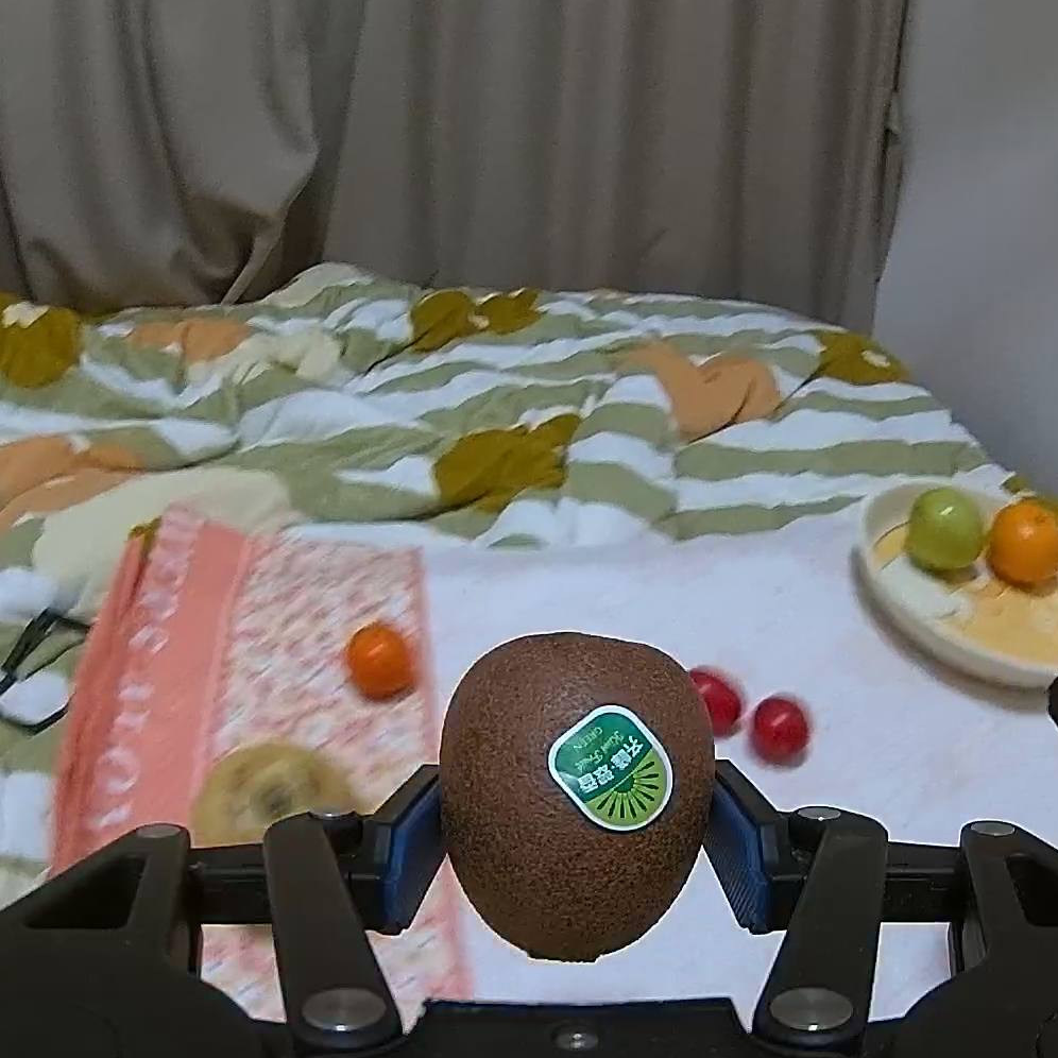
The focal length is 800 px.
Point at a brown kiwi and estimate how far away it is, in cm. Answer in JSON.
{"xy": [568, 874], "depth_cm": 12.1}
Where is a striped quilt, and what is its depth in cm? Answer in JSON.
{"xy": [20, 438], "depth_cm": 79.6}
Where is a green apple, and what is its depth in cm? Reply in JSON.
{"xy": [946, 525], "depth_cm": 46.6}
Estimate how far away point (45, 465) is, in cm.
76.4
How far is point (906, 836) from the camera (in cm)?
33.8
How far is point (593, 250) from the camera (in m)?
1.430
